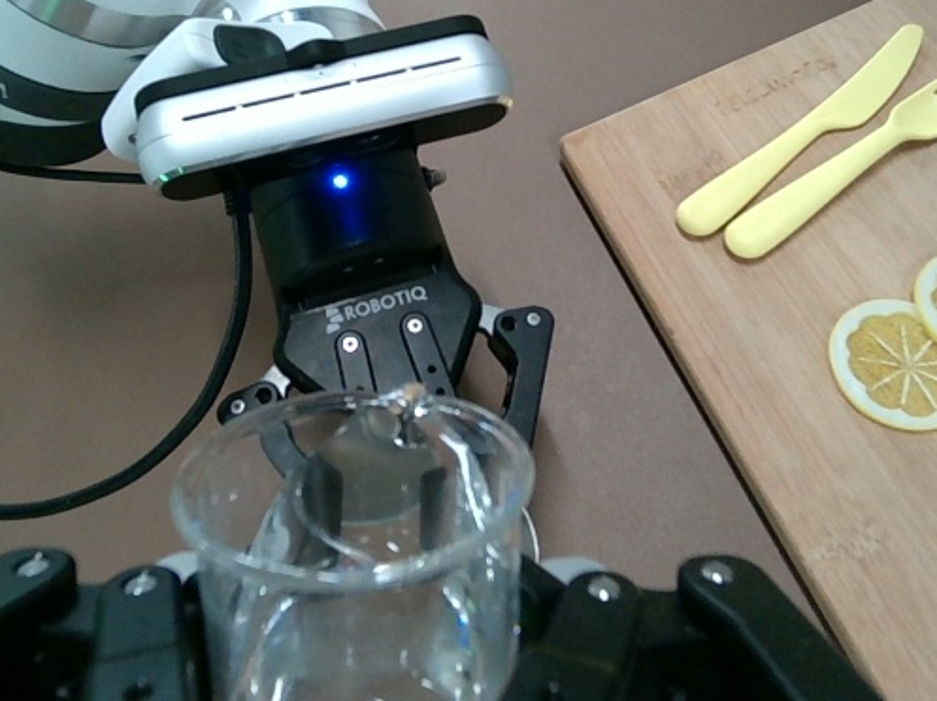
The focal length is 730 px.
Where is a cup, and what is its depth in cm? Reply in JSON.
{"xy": [357, 549], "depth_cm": 13.9}
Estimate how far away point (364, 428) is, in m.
0.157
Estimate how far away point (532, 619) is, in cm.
11.0
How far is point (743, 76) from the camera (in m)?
0.400
